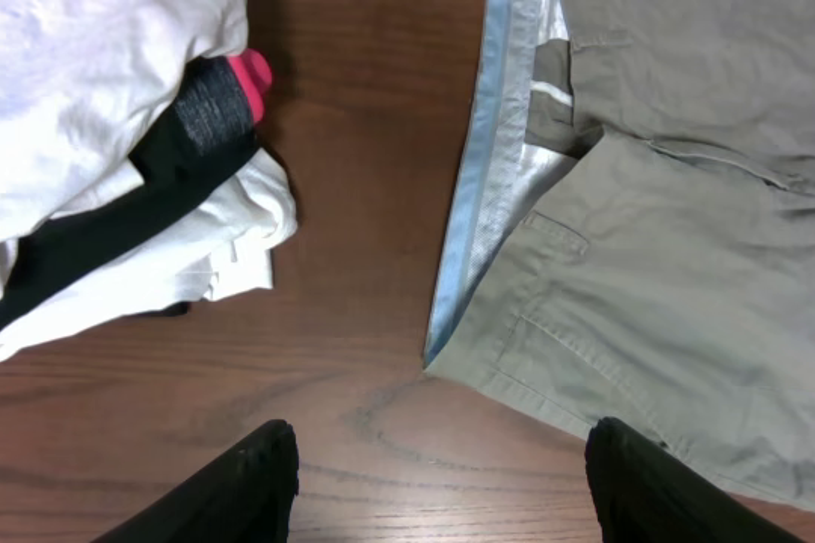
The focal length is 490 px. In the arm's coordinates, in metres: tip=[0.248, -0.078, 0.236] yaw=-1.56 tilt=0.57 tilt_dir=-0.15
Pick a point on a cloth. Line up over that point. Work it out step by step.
Cloth: at (698, 302)
Where the gripper would land: (405, 356)
Gap right in the image ≈ 0.217 m
Gap up in the image ≈ 0.042 m
Image right, in the arm's axes = (cos(yaw), sin(yaw)) = (cos(-1.56), sin(-1.56)) = (0.011, -1.000)
Image up, in the arm's axes = (-sin(yaw), cos(yaw)) = (1.000, 0.011)
Move = gap right × image right + gap up × image up = 0.217 × (0.011, -1.000) + 0.042 × (1.000, 0.011) = (0.044, -0.217) m
New position = tip + move = (0.248, -0.078) + (0.044, -0.217) = (0.292, -0.295) m
Distance to move = √(0.044² + (-0.217)²) = 0.221 m
Lined up already (within 0.02 m)? 0.221 ≥ 0.02, so no
